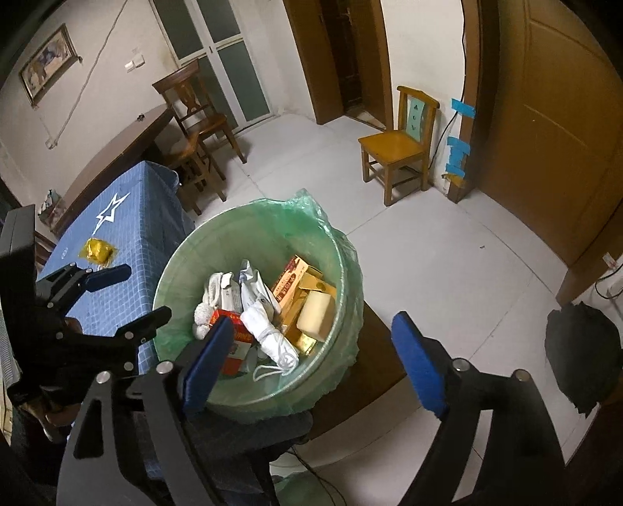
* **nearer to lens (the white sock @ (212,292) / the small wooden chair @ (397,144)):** The white sock.
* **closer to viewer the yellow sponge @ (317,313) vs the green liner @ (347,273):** The green liner.
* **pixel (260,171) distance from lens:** 62.6 in.
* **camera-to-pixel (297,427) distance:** 11.5 in.
